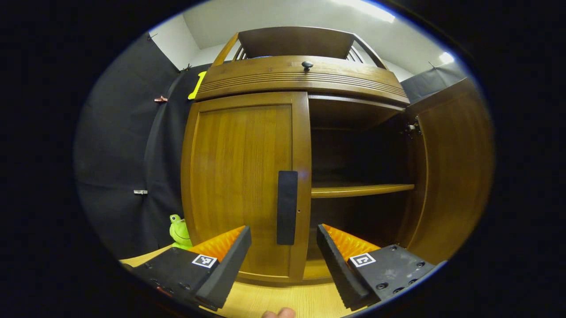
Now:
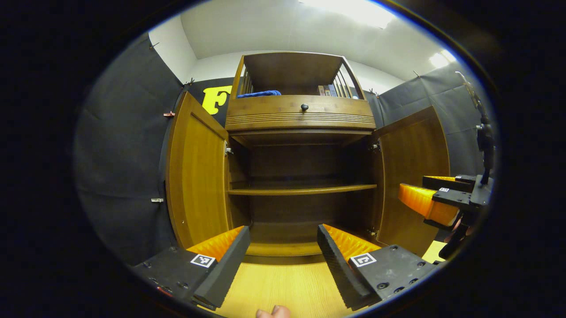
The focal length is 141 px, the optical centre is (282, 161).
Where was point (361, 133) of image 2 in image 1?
[390, 107]
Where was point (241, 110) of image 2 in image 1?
[220, 74]
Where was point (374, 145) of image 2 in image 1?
[410, 127]
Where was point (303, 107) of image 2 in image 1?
[305, 65]
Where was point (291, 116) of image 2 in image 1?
[287, 76]
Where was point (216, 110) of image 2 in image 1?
hidden
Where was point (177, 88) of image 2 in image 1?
[172, 74]
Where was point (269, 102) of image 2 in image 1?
[257, 63]
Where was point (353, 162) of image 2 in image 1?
[374, 153]
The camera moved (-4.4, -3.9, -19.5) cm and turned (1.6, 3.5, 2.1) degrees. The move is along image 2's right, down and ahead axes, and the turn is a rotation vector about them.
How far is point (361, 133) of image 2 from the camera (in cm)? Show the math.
Match in image 1: (390, 107)
Lens distortion: too large to triangulate
Depth by eye ≈ 48.3 cm
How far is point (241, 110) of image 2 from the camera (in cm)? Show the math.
Match in image 1: (220, 74)
Lens distortion: too large to triangulate
Depth by eye ≈ 49.1 cm
